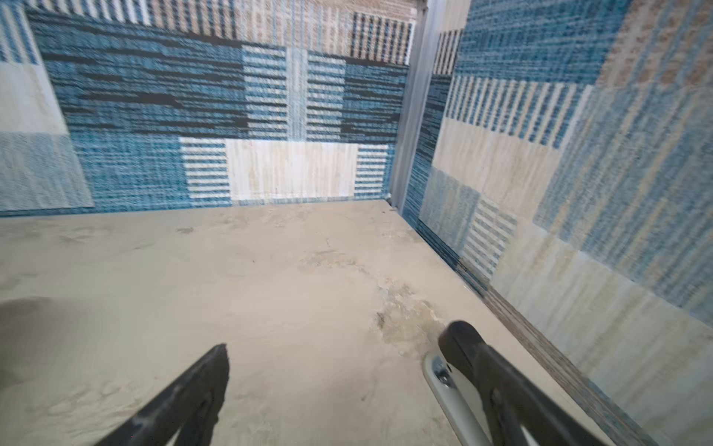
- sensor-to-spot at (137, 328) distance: 0.24 m
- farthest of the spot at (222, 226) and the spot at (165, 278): the spot at (222, 226)
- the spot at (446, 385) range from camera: 0.23 m
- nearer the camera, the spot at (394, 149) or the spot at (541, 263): the spot at (541, 263)
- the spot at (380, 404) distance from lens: 0.21 m
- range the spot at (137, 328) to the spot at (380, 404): 0.24 m
